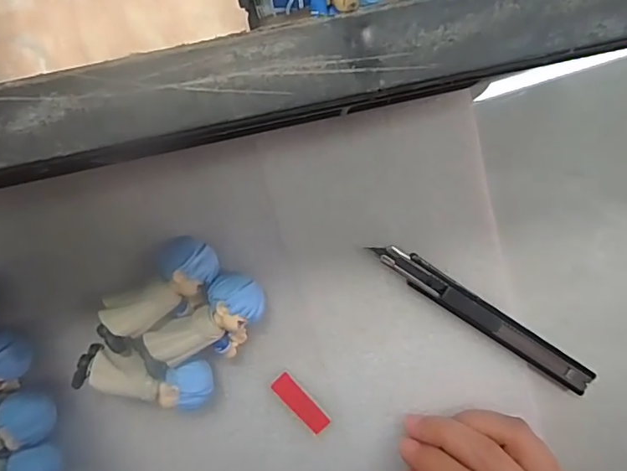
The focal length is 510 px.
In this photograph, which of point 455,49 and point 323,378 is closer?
point 455,49

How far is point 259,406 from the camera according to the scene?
275mm

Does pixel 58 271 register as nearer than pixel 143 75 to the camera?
No

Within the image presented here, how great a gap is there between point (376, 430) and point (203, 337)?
11.2 cm

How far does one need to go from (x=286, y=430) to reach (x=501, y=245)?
5.98 inches

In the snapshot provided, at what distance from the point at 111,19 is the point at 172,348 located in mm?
154

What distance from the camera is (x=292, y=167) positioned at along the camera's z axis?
0.256 metres

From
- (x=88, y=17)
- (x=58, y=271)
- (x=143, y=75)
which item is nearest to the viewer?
(x=143, y=75)

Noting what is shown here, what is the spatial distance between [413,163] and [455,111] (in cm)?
3.3

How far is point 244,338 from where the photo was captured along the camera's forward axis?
0.261 meters

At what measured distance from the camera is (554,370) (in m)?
0.274

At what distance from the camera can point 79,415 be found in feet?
0.882

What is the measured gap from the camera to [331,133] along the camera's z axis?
25.3 cm

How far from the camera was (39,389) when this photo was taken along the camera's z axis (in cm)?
26.2

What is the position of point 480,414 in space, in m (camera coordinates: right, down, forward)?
(0.087, 0.093, 0.262)

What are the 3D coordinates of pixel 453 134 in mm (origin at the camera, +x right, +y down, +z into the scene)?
(71, -51, 255)

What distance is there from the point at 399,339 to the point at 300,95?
0.576ft

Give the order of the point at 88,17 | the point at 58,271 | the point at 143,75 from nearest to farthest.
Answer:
the point at 143,75 → the point at 88,17 → the point at 58,271

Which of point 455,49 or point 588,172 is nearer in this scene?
point 455,49

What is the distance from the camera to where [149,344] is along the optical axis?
240 millimetres

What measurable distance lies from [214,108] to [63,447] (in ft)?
0.744

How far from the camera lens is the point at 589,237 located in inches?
10.66

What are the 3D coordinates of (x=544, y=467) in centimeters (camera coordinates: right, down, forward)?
(11.6, 11.6, 25.2)
